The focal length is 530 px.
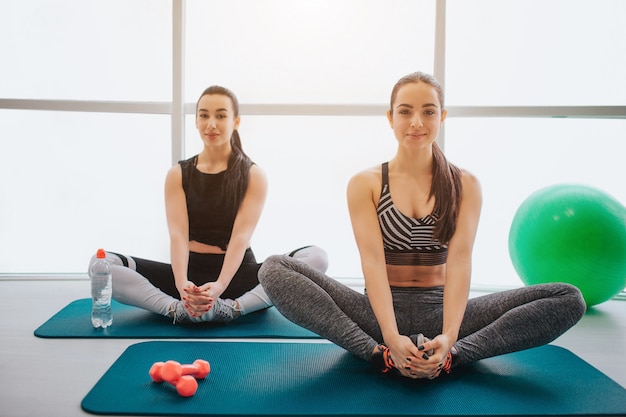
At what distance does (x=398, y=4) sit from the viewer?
2990 mm

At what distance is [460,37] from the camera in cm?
297

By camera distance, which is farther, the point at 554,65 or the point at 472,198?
the point at 554,65

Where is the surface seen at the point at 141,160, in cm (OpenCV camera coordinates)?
(-105, -30, 324)

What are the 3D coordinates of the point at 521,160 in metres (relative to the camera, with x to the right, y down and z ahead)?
(1.28, -0.30, 3.24)

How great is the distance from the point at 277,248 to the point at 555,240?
5.50 feet

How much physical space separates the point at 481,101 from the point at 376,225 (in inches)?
60.6

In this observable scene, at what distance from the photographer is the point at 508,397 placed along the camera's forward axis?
1367 mm

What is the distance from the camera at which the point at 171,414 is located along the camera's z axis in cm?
123

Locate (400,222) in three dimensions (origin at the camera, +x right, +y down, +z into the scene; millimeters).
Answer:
(274, 44, 1648)

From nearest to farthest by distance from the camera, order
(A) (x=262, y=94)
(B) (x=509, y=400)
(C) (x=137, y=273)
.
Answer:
(B) (x=509, y=400)
(C) (x=137, y=273)
(A) (x=262, y=94)

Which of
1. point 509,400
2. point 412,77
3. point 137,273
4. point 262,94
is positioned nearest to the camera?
point 509,400

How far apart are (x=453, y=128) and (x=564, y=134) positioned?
75cm

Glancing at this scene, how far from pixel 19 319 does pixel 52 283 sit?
2.41ft

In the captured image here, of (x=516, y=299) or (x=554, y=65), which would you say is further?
(x=554, y=65)

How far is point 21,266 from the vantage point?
3.12 metres

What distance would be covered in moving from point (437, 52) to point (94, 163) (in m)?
2.13

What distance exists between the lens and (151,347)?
1.74 m

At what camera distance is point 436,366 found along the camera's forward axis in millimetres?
1395

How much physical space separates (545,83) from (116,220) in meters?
2.74

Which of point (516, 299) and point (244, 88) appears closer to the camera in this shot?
point (516, 299)

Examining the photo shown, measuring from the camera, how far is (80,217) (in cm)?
329

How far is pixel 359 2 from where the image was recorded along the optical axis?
299 cm
